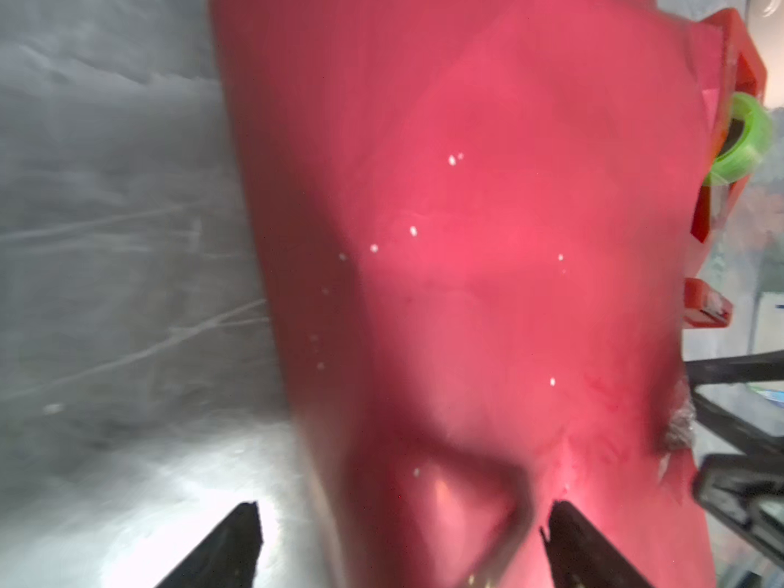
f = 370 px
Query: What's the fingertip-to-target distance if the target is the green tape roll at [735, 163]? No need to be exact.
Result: ~22 centimetres
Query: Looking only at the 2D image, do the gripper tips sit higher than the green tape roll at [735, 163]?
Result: no
